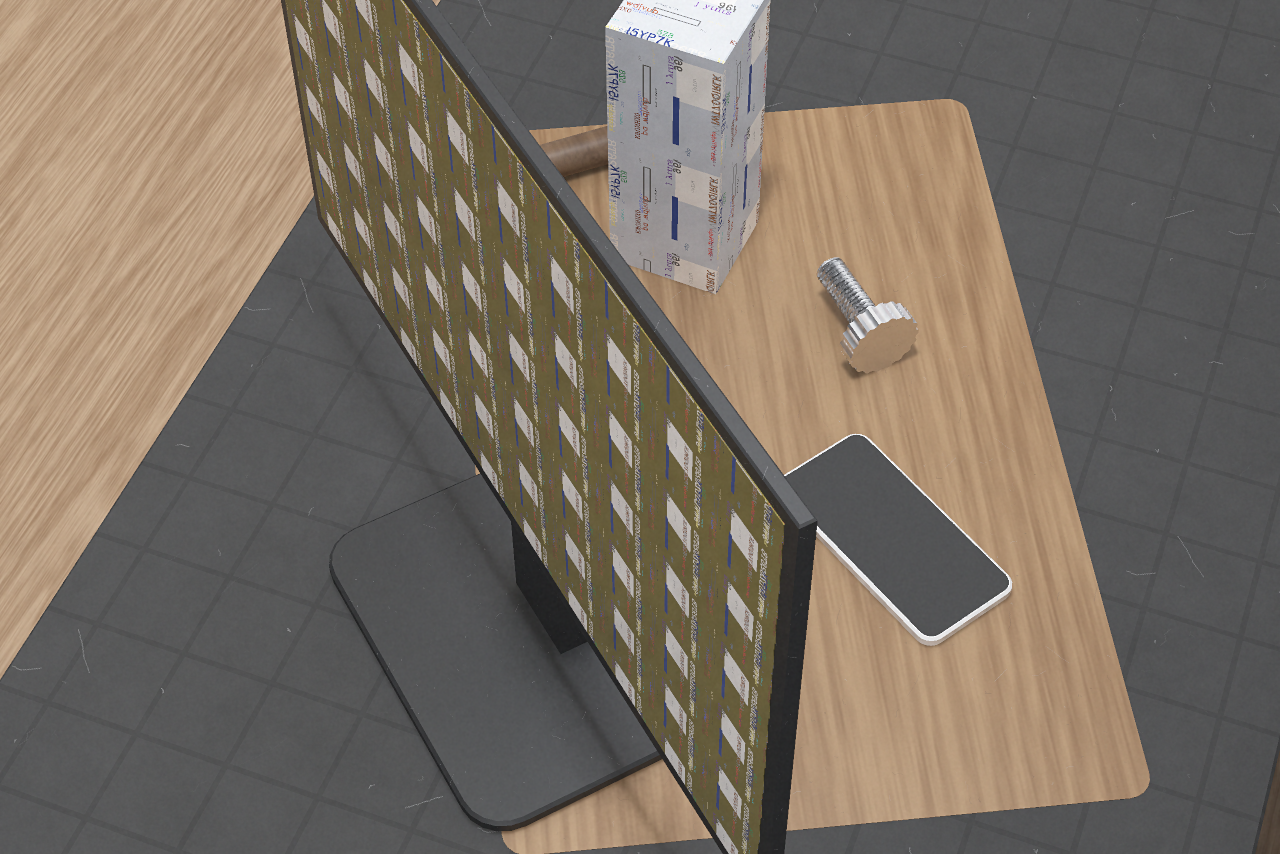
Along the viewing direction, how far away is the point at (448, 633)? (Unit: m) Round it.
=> 1.3
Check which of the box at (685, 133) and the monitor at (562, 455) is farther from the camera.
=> box
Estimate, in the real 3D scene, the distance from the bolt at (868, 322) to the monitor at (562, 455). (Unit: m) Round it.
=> 0.4
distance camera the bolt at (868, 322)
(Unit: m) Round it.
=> 1.4
